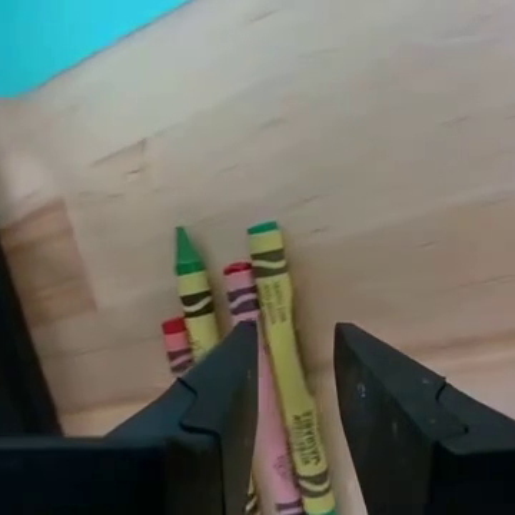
Query: How far ahead of the fingertips, along the gripper's axis, is the yellow-green crayon located at (278, 322), in mm? No need to be exact.
Result: Something like 12 mm.
Query: To get my fingers lined up with the yellow-green crayon located at (278, 322), which way and how far do I move sideways, in mm? No need to be exact.
Result: That's 4 mm left.
Query: Looking at the image, how far left or right of the fingertips is the green crayon located at (188, 286), in mm? No need to be exact.
Result: 29 mm left, roughly.
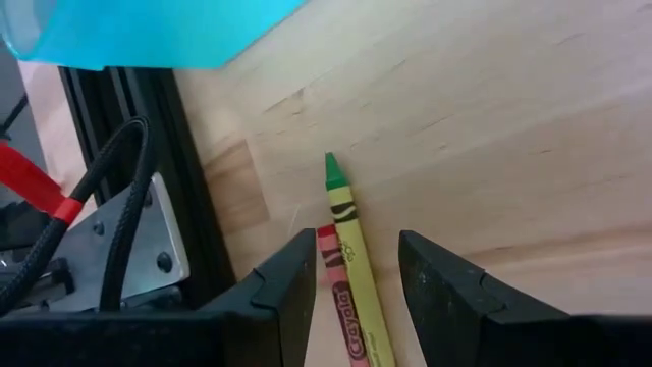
Query: How far ahead of the fingertips, along the gripper's axis, is the red crayon located at (328, 253), in mm? No need to be exact.
Result: Something like 10 mm.
Query: To get my fingers lined up with the dark frame rail located at (194, 234), which way and how far do I move sideways, in mm? No need to be exact.
Result: That's 71 mm left.
Query: Looking at the image, how far left or right of the fingertips is the red crayon located at (328, 253), in mm? No need to be exact.
Result: 10 mm left, roughly.
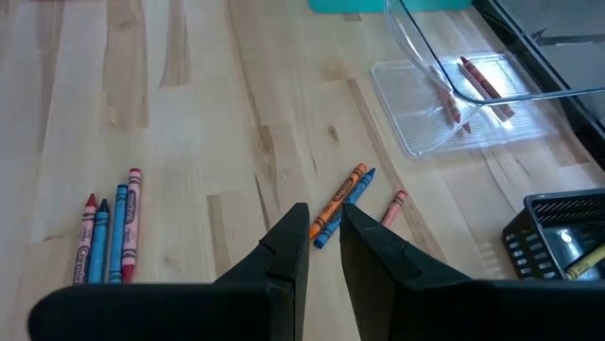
Query: How far ahead of the fingertips, along the gripper's axis, is the pink crayon located at (394, 206), in mm? No need to be exact.
Result: Something like 145 mm.
Query: To get my fingers lined up with the pink crayon located at (394, 206), which way and how far do I move sideways, in mm? No need to be exact.
Result: That's 73 mm right.
